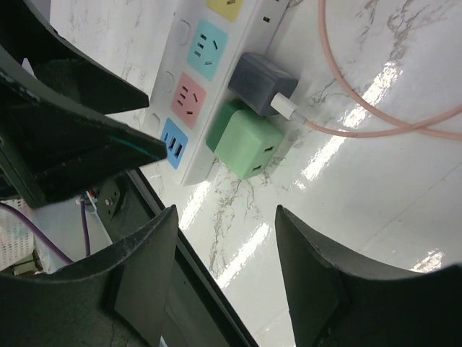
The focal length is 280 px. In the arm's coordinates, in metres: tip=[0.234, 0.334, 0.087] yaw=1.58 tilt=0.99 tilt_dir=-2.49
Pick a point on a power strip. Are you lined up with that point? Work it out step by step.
Power strip: pixel (212, 32)
Going straight down, the gripper lands at: (296, 192)
Gap right in the picture ≈ -0.049 m
Gap up in the picture ≈ 0.112 m
Picture right, in the arm's axes = (cos(yaw), sin(yaw)) = (cos(1.58), sin(1.58)) = (-0.009, 1.000)
Picture up, in the arm's axes = (-sin(yaw), cos(yaw)) = (-1.000, -0.009)
Move = gap right × picture right + gap up × picture up = -0.049 × (-0.009, 1.000) + 0.112 × (-1.000, -0.009) = (-0.112, -0.050) m
Goal = tip + move = (0.234, 0.334) + (-0.112, -0.050) = (0.122, 0.284) m
Length of the move = √((-0.112)² + (-0.050)²) = 0.123 m
Lined up (within 0.02 m)? 0.123 ≥ 0.02, so no
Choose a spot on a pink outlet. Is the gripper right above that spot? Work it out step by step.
Pink outlet: pixel (190, 94)
Going straight down, the gripper lands at: (296, 192)
Gap right in the picture ≈ -0.076 m
Gap up in the picture ≈ 0.073 m
Picture right, in the arm's axes = (cos(yaw), sin(yaw)) = (cos(1.58), sin(1.58)) = (-0.009, 1.000)
Picture up, in the arm's axes = (-sin(yaw), cos(yaw)) = (-1.000, -0.009)
Move = gap right × picture right + gap up × picture up = -0.076 × (-0.009, 1.000) + 0.073 × (-1.000, -0.009) = (-0.072, -0.077) m
Goal = tip + move = (0.234, 0.334) + (-0.072, -0.077) = (0.162, 0.257) m
Length of the move = √((-0.072)² + (-0.077)²) = 0.105 m
Lined up (within 0.02 m)? 0.105 ≥ 0.02, so no
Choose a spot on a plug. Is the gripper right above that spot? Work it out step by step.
Plug: pixel (257, 79)
Going straight down, the gripper lands at: (296, 192)
Gap right in the picture ≈ -0.011 m
Gap up in the picture ≈ 0.075 m
Picture right, in the arm's axes = (cos(yaw), sin(yaw)) = (cos(1.58), sin(1.58)) = (-0.009, 1.000)
Picture up, in the arm's axes = (-sin(yaw), cos(yaw)) = (-1.000, -0.009)
Move = gap right × picture right + gap up × picture up = -0.011 × (-0.009, 1.000) + 0.075 × (-1.000, -0.009) = (-0.075, -0.012) m
Goal = tip + move = (0.234, 0.334) + (-0.075, -0.012) = (0.159, 0.322) m
Length of the move = √((-0.075)² + (-0.012)²) = 0.076 m
Lined up (within 0.02 m)? 0.076 ≥ 0.02, so no
